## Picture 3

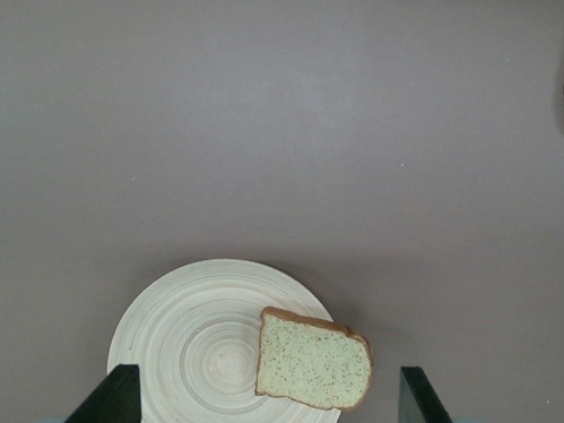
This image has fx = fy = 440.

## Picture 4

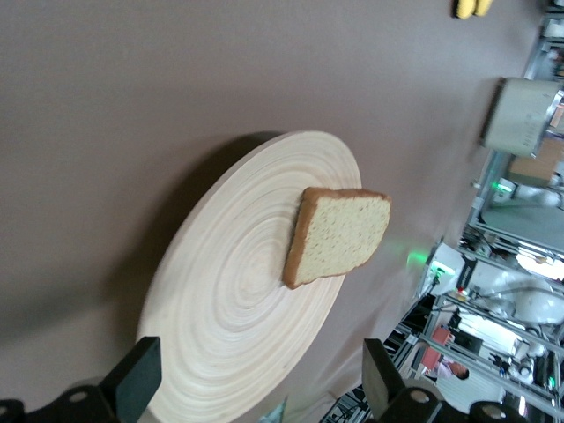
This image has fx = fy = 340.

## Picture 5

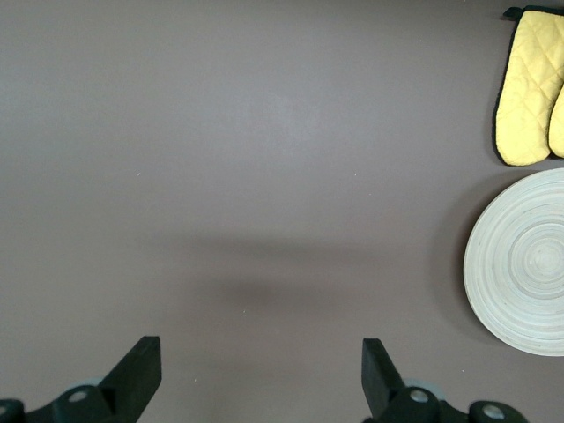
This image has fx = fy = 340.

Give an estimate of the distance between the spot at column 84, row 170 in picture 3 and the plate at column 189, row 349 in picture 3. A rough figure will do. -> Best guess: 0.27 m.
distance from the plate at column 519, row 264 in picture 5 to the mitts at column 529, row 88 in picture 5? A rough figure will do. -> Around 0.27 m, point to point.
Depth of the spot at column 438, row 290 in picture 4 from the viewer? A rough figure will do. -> About 1.30 m from the camera.
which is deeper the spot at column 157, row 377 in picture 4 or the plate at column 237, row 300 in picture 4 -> My answer is the plate at column 237, row 300 in picture 4.
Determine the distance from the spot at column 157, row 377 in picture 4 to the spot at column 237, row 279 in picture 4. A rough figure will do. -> Around 0.17 m, point to point.
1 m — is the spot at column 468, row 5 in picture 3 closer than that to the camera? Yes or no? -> Yes.
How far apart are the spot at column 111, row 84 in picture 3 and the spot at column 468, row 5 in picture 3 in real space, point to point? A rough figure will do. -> Estimated: 0.46 m.
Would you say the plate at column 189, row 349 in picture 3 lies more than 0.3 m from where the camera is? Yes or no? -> Yes.
